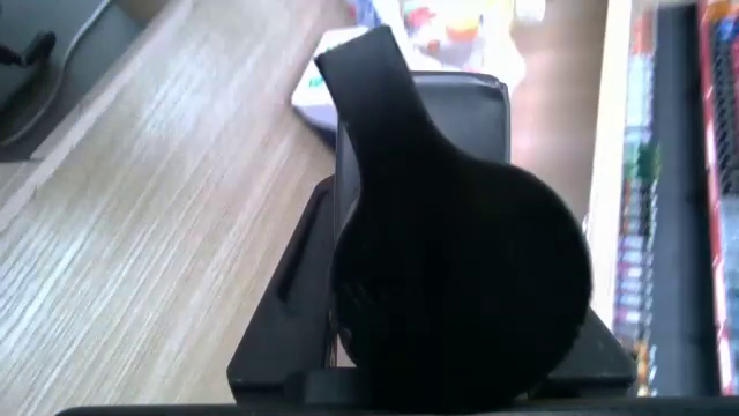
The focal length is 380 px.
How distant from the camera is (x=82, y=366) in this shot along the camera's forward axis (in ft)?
0.747

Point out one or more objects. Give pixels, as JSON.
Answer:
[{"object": "pack", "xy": [471, 113]}]

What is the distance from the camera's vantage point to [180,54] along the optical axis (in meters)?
0.268

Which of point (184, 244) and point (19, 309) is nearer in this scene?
point (19, 309)

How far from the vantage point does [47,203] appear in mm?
209

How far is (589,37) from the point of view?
53.9 centimetres

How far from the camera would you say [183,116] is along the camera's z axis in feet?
0.892

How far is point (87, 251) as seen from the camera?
226mm

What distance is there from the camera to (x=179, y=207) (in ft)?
0.895

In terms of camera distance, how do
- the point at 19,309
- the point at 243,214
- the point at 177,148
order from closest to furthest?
the point at 19,309 → the point at 177,148 → the point at 243,214

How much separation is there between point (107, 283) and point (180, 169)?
8.9 centimetres

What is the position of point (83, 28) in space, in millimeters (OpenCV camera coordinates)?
(-610, -376, 792)

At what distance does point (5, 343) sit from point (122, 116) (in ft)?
0.466

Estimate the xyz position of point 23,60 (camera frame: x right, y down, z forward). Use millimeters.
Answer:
(-666, -277, 715)

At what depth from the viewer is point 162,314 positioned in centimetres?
26.6

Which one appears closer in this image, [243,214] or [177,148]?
[177,148]

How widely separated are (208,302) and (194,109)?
0.490 ft

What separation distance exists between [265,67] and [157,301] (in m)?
0.209
